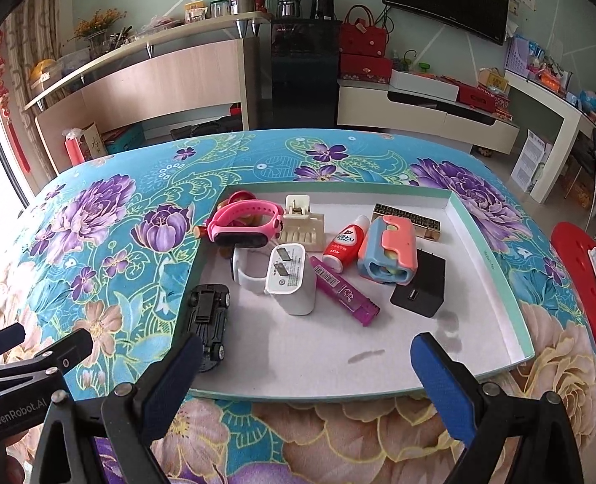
**Distance of the surface at (417, 415) from the lens?
Options: 5.7 inches | 8.8 inches | 3.7 inches**
5.7 inches

**So how far away from us is the surface at (310, 97) in this picture?
Options: 84.9 inches | 46.3 inches**
46.3 inches

**I'm trying to figure out if the surface at (253, 98) or the surface at (112, 191) is closer to the camera. Which?
Options: the surface at (112, 191) | the surface at (253, 98)**
the surface at (112, 191)

**Which is closer to the camera if you compare the surface at (254, 239) and the surface at (446, 62)?
Options: the surface at (254, 239) | the surface at (446, 62)**
the surface at (254, 239)

**Need depth of the surface at (315, 434) from the camera.
Options: 2.9 inches | 5.6 inches**
5.6 inches

